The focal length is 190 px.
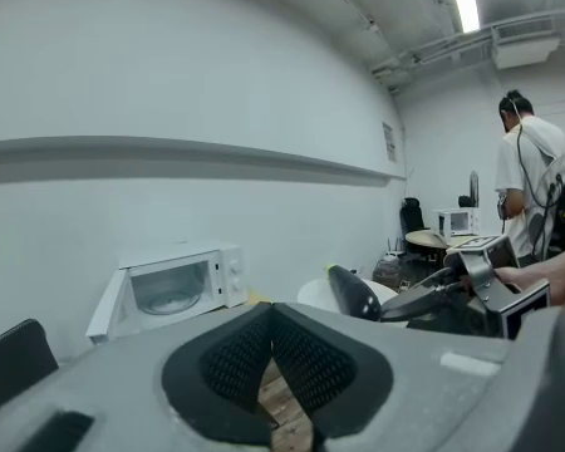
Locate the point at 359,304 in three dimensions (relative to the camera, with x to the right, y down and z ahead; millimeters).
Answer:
(92, 94, 212)

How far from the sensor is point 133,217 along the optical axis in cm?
75.2

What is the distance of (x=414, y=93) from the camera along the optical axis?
236.6 cm

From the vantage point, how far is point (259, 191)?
1.194 meters

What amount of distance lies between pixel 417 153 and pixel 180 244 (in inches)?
134.06

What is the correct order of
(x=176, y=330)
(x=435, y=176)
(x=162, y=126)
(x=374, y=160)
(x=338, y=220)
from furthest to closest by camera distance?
(x=435, y=176) → (x=374, y=160) → (x=338, y=220) → (x=162, y=126) → (x=176, y=330)

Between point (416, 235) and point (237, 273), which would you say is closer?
point (237, 273)

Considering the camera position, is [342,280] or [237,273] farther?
[237,273]

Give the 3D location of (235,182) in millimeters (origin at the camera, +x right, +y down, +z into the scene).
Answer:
(-281, -259, 1088)

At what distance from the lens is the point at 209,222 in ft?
3.260

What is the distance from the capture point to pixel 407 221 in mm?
2570

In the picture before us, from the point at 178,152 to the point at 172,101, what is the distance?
26.7cm

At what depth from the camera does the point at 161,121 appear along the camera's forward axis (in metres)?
0.670

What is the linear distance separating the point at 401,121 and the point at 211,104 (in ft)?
10.654

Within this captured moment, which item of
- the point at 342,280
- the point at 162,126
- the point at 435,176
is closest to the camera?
the point at 342,280

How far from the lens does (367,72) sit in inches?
79.45

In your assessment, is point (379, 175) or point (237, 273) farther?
point (379, 175)

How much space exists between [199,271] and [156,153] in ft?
2.056

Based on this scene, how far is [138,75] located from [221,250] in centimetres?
88.3

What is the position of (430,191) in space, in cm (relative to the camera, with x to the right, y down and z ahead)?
(229.0, -50.0, 251.5)

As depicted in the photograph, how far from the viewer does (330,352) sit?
0.221 ft

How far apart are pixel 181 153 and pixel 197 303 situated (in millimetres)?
745

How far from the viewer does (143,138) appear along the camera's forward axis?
653 mm
